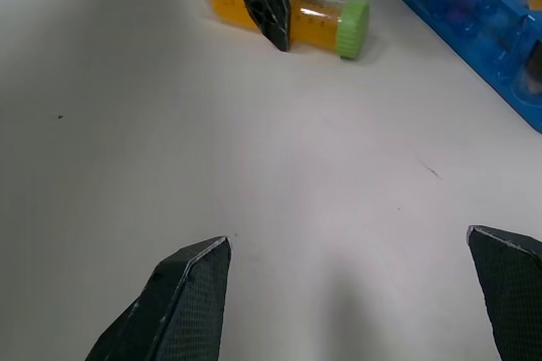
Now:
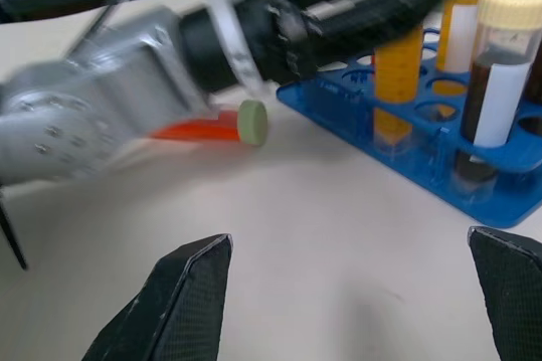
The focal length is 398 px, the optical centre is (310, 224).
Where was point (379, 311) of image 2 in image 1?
[414, 180]
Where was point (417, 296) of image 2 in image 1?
[454, 176]
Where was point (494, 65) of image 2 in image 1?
out of view
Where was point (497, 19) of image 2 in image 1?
out of view
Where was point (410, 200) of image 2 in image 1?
[468, 90]
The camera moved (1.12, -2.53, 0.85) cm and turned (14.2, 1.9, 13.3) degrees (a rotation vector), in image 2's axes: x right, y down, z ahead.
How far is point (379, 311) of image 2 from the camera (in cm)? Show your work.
Same point in image 1: (414, 180)
Lens distortion: small
With the camera's turn undone = (414, 180) rotated by (-14.2, -1.9, -13.3) degrees = (398, 257)
Shift in y = 257 - 311 = -54 px
Pixels from centre = 257 - 224 = 33 px
Depth = (focal length * move down - pixels from centre * move ahead) / shift = (398 * (-2.53) - 33 * 0.85) / (-54) = (-1006.94 - 28.05) / (-54) = -1034.99 / (-54) = 19.2 cm
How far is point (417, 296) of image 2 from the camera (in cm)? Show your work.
Same point in image 1: (454, 176)
Lens distortion: small
With the camera's turn undone = (454, 176) rotated by (-14.2, -1.9, -13.3) degrees = (435, 244)
Shift in y = 244 - 296 = -52 px
Pixels from centre = 244 - 224 = 20 px
Depth = (focal length * move down - pixels from centre * move ahead) / shift = (398 * (-2.53) - 20 * 0.85) / (-52) = (-1006.94 - 17) / (-52) = -1023.94 / (-52) = 19.7 cm
